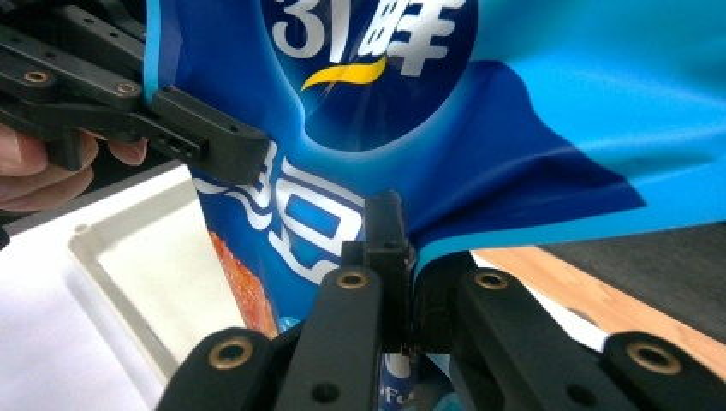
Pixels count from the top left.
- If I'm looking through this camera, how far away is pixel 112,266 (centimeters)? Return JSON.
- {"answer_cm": 41}
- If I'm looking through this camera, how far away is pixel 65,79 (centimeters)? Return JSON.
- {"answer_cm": 12}
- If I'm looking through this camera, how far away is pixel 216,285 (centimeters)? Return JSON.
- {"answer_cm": 40}
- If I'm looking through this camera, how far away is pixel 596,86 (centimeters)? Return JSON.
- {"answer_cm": 6}
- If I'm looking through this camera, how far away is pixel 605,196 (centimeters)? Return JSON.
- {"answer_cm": 6}
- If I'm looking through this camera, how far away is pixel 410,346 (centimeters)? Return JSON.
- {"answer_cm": 8}
